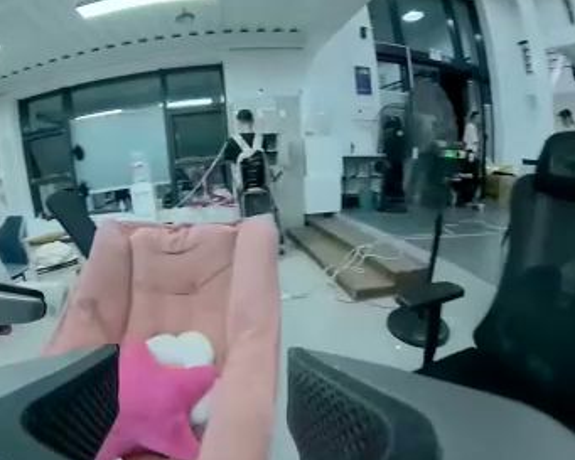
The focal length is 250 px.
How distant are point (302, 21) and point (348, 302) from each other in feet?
11.34

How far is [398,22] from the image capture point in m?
4.04

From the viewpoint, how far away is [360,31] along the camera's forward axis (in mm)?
3622

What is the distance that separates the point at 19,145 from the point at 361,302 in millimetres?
5124

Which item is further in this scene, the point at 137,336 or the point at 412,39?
the point at 412,39

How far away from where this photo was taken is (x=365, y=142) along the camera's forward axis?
3968 mm

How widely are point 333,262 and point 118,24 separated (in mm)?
3614

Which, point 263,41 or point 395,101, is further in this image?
point 395,101

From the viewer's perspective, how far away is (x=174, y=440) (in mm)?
414

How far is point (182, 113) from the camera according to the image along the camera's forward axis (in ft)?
11.26

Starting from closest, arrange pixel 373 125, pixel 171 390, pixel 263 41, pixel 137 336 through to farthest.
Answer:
1. pixel 171 390
2. pixel 137 336
3. pixel 263 41
4. pixel 373 125

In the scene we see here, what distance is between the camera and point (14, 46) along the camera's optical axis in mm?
1486

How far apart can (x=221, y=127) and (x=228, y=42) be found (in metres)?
1.24

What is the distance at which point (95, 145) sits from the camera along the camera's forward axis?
3090 millimetres

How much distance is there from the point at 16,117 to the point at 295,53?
457.6cm

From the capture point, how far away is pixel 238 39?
10.111ft

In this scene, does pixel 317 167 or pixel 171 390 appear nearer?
pixel 171 390

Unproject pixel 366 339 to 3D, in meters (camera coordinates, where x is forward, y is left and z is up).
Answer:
(1.538, -0.502, -0.651)

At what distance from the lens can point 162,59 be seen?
114.30 inches

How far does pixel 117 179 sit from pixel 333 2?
3.83m

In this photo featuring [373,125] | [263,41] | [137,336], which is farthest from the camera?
[373,125]

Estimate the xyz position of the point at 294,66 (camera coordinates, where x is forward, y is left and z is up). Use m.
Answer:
(3.431, -0.215, 2.351)

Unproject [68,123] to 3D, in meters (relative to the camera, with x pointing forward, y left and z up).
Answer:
(2.830, 3.310, 1.742)
